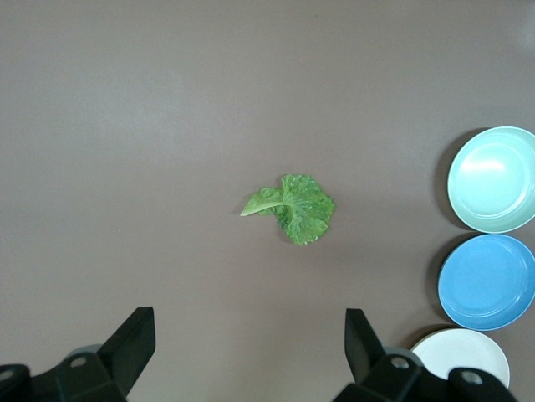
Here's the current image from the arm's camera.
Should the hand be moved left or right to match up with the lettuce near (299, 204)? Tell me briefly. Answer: In this image, the lettuce near (299, 204) sits on the gripper's right.
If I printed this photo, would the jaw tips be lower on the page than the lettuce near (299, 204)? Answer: Yes.
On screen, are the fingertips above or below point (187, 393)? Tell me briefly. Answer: The fingertips appear above point (187, 393) in the camera image.
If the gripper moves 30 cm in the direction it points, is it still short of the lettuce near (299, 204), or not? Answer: yes
